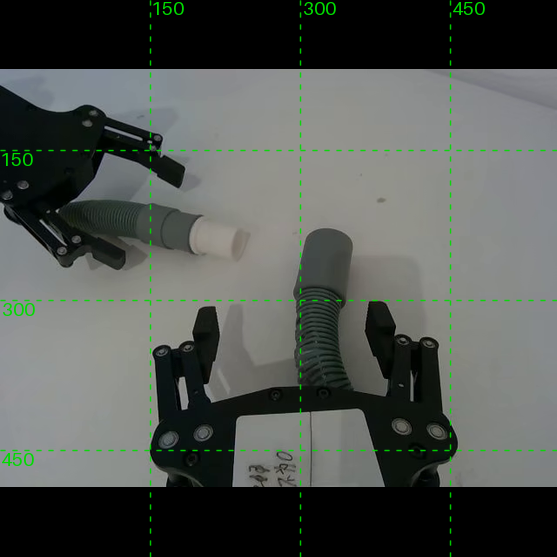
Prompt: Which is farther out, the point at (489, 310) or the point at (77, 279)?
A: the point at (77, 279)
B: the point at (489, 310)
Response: A

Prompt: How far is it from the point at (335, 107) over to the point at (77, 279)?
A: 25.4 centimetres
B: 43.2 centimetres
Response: A

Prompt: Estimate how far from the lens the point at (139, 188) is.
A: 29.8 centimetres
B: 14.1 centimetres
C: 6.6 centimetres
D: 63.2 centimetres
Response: A

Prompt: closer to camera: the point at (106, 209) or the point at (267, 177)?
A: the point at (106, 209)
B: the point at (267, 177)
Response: A

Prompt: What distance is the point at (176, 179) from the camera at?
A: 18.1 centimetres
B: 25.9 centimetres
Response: B

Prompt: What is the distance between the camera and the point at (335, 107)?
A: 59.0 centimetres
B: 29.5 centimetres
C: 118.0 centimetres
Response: B

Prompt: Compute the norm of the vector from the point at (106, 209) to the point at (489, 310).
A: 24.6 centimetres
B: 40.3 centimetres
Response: A

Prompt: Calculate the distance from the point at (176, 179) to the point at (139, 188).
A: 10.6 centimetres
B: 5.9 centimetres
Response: B

